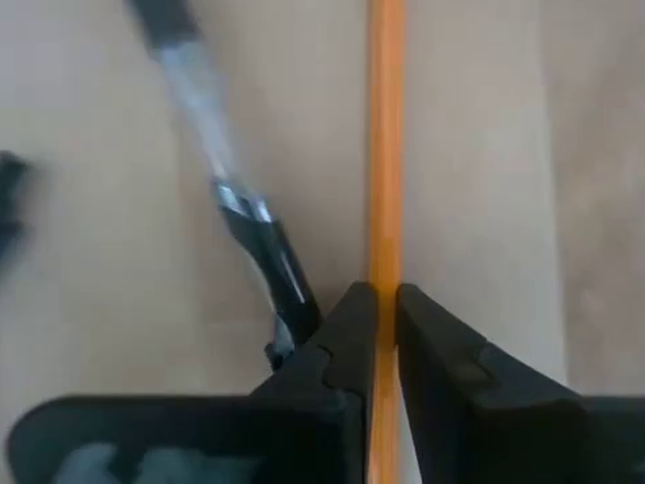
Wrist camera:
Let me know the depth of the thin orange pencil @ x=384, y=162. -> Its depth is about 4.0 inches.
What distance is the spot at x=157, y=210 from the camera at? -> Looks like 3.8 inches.
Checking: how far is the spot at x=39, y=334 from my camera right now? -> 3.9 inches, roughly.
